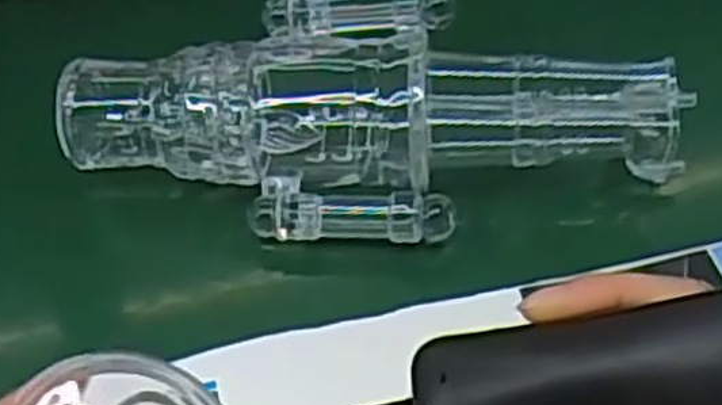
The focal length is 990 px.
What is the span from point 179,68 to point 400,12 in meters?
0.114

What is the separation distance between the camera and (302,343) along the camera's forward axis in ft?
1.384

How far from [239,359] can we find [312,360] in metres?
0.031

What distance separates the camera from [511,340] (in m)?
0.243

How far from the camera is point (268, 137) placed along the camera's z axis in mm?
491

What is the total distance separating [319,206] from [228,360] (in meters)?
0.096

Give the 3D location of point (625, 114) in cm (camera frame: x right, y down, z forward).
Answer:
(12.8, -4.3, 47.7)

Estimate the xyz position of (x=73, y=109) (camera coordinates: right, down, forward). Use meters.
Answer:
(-0.136, -0.044, 0.473)

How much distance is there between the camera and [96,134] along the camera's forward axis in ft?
1.599

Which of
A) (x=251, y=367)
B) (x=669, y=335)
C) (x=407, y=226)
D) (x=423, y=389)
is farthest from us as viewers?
(x=407, y=226)

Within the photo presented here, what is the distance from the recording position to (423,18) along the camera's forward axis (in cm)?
49.2

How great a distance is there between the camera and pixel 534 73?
473mm

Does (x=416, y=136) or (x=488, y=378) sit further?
(x=416, y=136)

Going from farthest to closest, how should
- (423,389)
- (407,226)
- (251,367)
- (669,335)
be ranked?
(407,226)
(251,367)
(423,389)
(669,335)

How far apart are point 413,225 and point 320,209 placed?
46 millimetres

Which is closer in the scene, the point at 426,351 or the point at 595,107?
the point at 426,351

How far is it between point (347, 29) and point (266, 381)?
0.188 meters

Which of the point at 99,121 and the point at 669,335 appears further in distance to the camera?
the point at 99,121

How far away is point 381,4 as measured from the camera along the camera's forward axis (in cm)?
50.6

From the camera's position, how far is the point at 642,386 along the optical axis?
22.2 cm

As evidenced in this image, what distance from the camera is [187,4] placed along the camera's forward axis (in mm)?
766

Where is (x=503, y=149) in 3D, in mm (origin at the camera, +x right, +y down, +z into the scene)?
(69, -26, 480)
